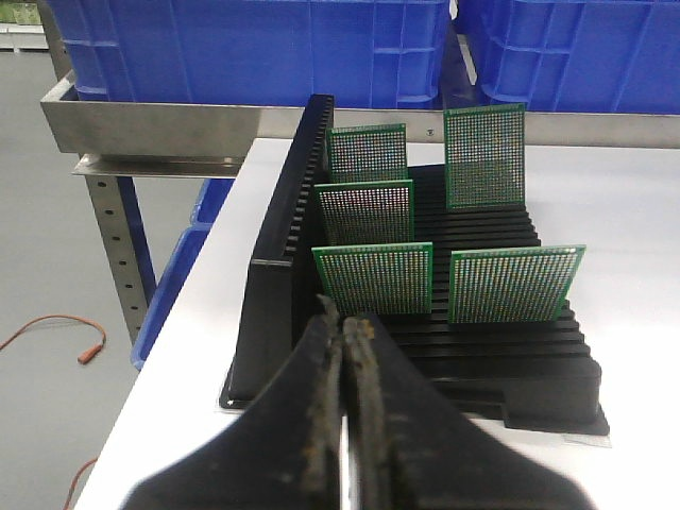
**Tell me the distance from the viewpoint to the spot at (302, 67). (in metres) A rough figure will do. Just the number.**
0.56

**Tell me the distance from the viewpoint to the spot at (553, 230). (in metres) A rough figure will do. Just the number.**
0.44

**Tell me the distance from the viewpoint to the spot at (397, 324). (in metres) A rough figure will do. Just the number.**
0.30

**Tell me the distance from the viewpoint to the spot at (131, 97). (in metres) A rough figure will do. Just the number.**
0.59

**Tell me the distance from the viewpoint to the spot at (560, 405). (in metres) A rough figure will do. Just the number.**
0.27

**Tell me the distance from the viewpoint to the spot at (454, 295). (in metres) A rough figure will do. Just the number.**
0.27

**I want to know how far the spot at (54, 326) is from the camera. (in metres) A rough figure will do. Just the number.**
1.40

